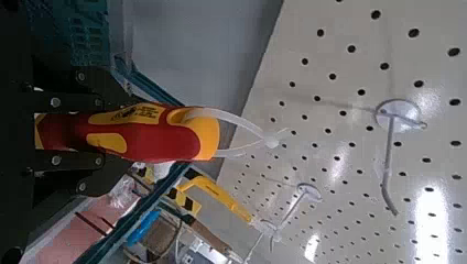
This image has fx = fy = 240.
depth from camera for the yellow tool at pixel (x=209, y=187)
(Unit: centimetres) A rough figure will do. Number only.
32
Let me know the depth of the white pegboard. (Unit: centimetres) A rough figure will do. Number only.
21
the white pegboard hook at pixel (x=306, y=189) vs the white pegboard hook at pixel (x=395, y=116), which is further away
white pegboard hook at pixel (x=306, y=189)
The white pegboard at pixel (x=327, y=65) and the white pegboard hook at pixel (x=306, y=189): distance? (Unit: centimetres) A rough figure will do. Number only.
19
